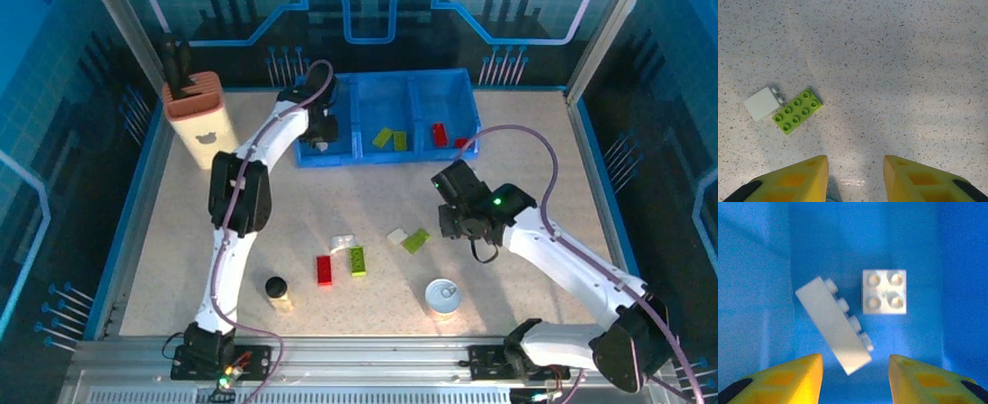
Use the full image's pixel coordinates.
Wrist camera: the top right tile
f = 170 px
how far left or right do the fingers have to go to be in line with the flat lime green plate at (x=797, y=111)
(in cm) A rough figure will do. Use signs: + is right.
-8
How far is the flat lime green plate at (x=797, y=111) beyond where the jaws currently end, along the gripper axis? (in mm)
125
